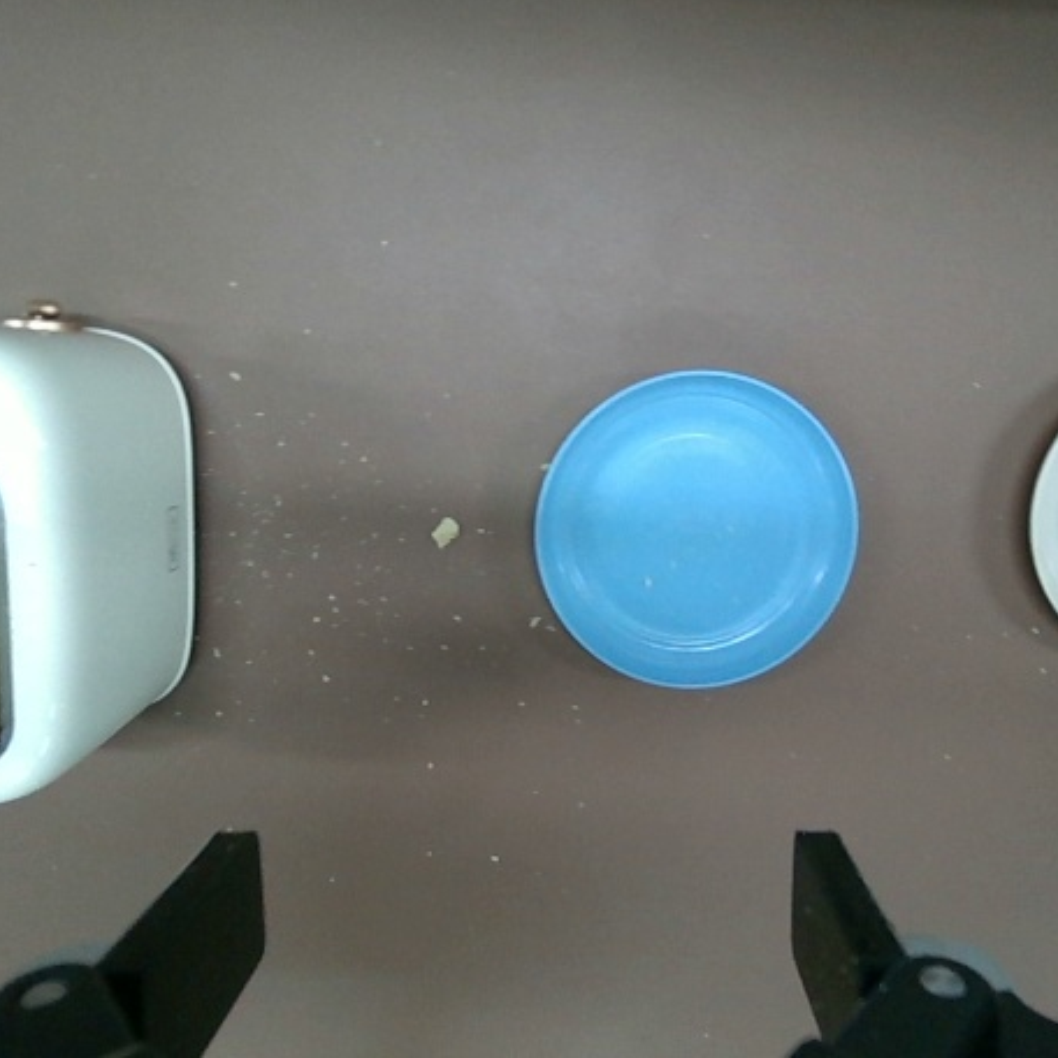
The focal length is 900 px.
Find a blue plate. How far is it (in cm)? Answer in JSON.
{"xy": [697, 525], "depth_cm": 57.1}
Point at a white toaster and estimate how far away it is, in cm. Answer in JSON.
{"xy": [47, 407], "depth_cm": 39.6}
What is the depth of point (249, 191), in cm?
52.9
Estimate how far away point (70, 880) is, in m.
0.592
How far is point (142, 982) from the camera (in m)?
0.113
